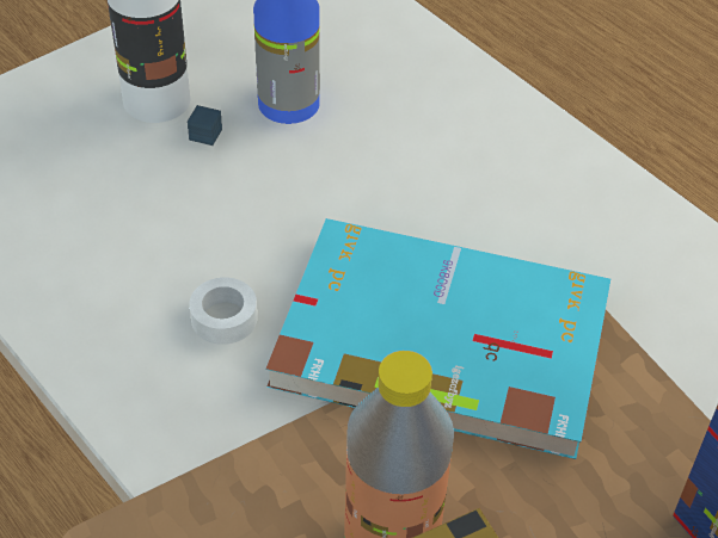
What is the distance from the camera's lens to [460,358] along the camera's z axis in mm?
934

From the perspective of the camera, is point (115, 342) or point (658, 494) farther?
point (115, 342)

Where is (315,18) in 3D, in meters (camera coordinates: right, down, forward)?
(-0.036, -0.210, 1.067)

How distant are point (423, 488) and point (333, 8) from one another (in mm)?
630

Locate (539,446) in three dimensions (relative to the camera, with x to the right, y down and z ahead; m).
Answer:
(0.129, 0.127, 0.908)

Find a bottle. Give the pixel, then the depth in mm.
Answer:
[396,459], 731 mm

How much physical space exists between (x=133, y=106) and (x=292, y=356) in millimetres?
320

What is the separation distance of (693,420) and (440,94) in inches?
15.66

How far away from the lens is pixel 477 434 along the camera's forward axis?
916 millimetres

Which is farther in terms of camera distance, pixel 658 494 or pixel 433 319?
pixel 433 319

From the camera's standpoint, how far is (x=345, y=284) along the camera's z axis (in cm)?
97.9

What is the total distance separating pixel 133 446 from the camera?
907 mm

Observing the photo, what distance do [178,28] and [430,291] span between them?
0.319 m

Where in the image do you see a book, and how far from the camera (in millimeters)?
[454,315], 961 millimeters

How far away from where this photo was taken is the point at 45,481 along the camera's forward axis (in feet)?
5.409

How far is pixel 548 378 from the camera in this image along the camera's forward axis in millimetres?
923

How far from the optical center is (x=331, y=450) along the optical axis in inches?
35.67

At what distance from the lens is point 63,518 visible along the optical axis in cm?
161.4
